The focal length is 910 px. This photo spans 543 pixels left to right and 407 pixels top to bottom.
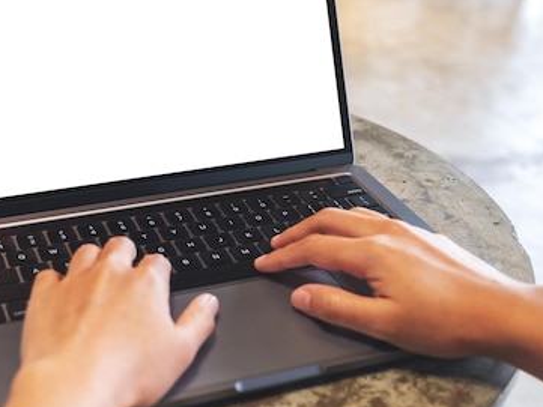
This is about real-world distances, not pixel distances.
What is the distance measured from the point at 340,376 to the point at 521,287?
15cm

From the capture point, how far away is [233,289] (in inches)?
28.6

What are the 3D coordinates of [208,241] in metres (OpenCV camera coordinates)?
(-0.05, 0.03, 0.78)

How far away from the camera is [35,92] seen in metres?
0.82

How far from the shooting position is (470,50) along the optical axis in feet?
11.9

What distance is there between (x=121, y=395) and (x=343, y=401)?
0.16 metres

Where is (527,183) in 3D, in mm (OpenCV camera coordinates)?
(704, -55, 2539)

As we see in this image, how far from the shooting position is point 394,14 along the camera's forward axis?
4.10 meters

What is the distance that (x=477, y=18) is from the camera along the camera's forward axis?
4.03 meters

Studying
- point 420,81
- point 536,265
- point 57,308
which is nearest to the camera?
point 57,308

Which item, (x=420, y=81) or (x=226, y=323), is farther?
(x=420, y=81)

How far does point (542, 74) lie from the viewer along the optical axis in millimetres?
3373

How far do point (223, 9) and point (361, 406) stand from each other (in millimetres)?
425

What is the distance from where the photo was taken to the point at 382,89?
3.21 m

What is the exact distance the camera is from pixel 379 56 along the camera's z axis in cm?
355

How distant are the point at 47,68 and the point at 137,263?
0.22m

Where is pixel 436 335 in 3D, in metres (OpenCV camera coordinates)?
(0.12, 0.09, 0.66)

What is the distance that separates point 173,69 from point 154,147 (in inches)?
3.1

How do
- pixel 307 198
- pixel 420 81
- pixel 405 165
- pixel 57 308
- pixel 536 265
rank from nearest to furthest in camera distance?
pixel 57 308 → pixel 307 198 → pixel 405 165 → pixel 536 265 → pixel 420 81

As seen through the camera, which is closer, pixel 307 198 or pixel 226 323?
pixel 226 323

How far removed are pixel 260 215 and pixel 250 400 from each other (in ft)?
0.73

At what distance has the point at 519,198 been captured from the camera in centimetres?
246

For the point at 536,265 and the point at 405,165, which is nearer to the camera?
the point at 405,165
